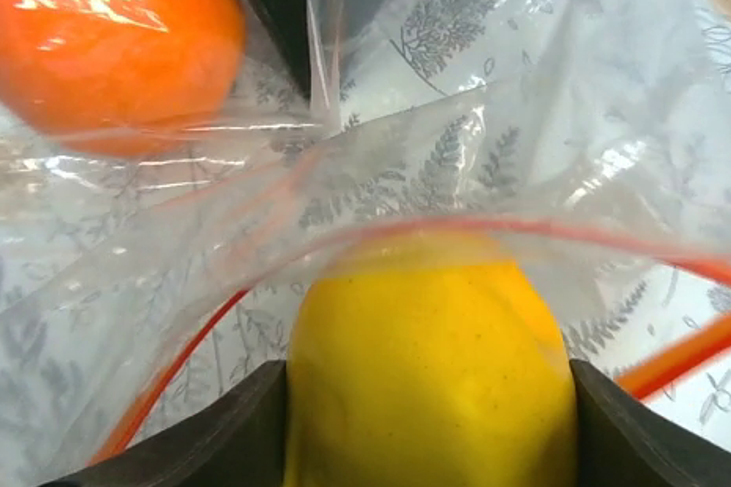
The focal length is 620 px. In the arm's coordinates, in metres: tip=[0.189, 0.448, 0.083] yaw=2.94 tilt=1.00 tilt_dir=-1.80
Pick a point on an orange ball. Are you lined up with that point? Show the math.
Orange ball: at (99, 22)
Spot straight below the gripper: (431, 376)
Gap right in the picture ≈ -0.083 m
Gap up in the picture ≈ 0.087 m
Picture right, in the arm's axes = (cos(yaw), sin(yaw)) = (cos(2.94), sin(2.94)) = (-0.980, 0.200)
Picture up, in the arm's axes = (-sin(yaw), cos(yaw)) = (-0.200, -0.980)
Move = gap right × picture right + gap up × picture up = -0.083 × (-0.980, 0.200) + 0.087 × (-0.200, -0.980) = (0.064, -0.102) m
Target = tip + move = (0.189, 0.448) + (0.064, -0.102) = (0.253, 0.346) m
Distance to move = √(0.064² + (-0.102)²) = 0.120 m
Lined up (within 0.02 m)? 0.120 ≥ 0.02, so no
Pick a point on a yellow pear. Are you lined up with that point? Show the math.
Yellow pear: at (431, 439)
Spot straight below the gripper: (431, 376)
Gap right in the picture ≈ -0.001 m
Gap up in the picture ≈ -0.011 m
Picture right, in the arm's axes = (cos(yaw), sin(yaw)) = (cos(2.94), sin(2.94)) = (-0.980, 0.200)
Picture up, in the arm's axes = (-sin(yaw), cos(yaw)) = (-0.200, -0.980)
Move = gap right × picture right + gap up × picture up = -0.001 × (-0.980, 0.200) + (-0.011) × (-0.200, -0.980) = (0.003, 0.011) m
Target = tip + move = (0.189, 0.448) + (0.003, 0.011) = (0.192, 0.459) m
Distance to move = √(0.003² + 0.011²) = 0.011 m
Lined up (within 0.02 m)? 0.011 < 0.02, so yes
